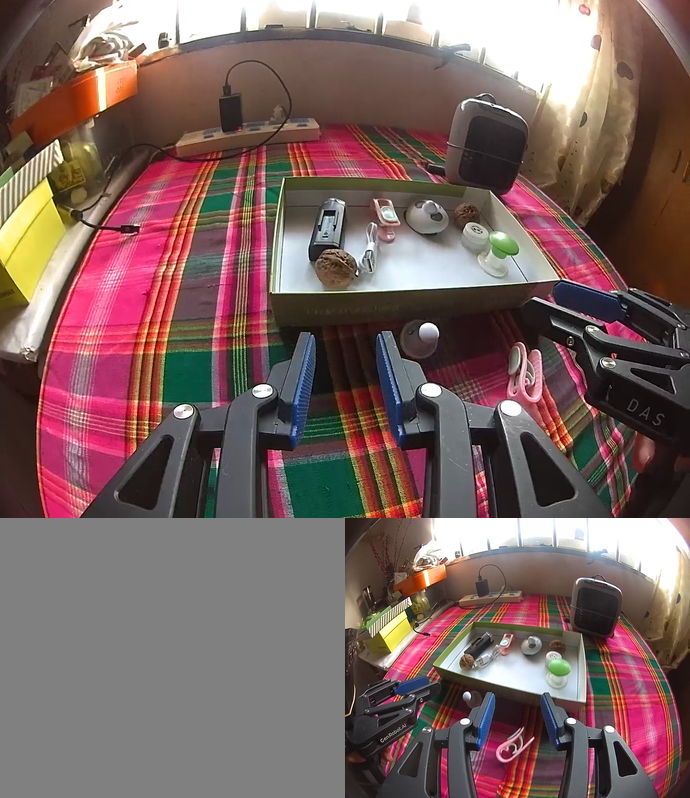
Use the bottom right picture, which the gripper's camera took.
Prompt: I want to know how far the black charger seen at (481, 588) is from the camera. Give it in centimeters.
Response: 44.6 centimeters

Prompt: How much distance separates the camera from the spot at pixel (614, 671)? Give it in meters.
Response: 0.203 meters

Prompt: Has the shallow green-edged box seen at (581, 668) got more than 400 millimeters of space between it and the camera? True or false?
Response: false

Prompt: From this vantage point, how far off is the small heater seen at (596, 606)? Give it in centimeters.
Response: 22.6 centimeters

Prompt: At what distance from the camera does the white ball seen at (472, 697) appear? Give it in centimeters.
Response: 17.6 centimeters

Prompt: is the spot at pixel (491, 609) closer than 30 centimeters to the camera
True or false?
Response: false

